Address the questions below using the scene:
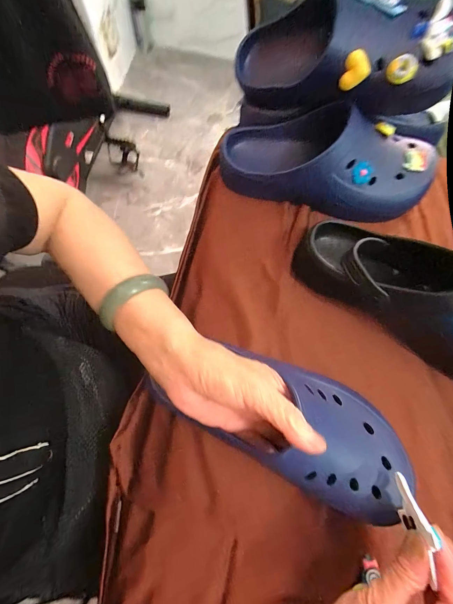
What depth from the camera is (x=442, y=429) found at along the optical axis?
28.5 cm

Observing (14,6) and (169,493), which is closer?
(169,493)

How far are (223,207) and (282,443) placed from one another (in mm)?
308

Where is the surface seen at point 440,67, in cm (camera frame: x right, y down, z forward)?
(22.3, -24.4, 28.0)

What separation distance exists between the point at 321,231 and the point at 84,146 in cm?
107.6

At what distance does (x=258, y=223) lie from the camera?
376mm

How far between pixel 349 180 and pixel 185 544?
431 millimetres

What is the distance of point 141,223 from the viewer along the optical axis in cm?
104.0

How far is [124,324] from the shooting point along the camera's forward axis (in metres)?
0.23

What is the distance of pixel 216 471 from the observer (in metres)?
0.27

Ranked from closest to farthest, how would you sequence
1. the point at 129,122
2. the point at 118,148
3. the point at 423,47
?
the point at 423,47
the point at 118,148
the point at 129,122

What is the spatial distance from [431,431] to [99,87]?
0.84 meters

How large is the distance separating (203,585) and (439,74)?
54.6cm

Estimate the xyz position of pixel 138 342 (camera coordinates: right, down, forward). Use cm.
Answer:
(-7.3, 3.4, 22.4)

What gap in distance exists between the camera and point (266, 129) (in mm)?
379

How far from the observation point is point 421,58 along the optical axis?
28.3 centimetres

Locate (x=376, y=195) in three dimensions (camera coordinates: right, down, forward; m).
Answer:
(0.197, -0.140, 0.353)

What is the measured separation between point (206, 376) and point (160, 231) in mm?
936

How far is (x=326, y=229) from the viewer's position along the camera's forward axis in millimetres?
339

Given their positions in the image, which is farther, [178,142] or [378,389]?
[178,142]

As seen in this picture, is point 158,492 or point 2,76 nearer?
point 158,492

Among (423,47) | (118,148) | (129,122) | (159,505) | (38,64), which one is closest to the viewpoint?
(159,505)

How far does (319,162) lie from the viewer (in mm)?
328
